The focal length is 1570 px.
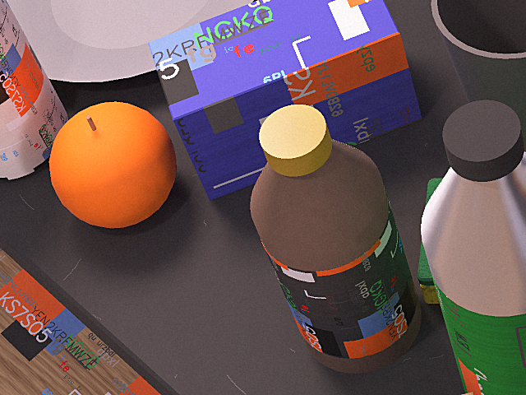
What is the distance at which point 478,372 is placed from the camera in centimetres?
69.6

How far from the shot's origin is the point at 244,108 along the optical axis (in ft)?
2.713

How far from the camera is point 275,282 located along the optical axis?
32.78 inches

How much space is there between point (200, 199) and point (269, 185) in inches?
7.14

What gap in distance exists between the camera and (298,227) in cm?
69.9

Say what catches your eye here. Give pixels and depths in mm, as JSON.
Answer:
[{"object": "box", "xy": [279, 71], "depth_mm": 821}]

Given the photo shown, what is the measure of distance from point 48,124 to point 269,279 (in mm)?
168

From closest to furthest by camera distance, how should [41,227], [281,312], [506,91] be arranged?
[506,91], [281,312], [41,227]

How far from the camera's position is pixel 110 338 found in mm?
842

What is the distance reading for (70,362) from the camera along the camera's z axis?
176.9 centimetres

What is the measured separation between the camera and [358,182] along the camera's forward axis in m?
0.702

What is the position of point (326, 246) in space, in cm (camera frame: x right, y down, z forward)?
(2.8, 2.2, 70.1)

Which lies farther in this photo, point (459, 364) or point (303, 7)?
point (303, 7)

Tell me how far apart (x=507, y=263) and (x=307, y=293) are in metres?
0.135

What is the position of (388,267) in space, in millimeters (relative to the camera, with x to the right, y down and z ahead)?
(59, 33, 736)

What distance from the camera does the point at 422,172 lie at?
85.2 centimetres

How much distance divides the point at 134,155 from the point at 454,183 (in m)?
0.259
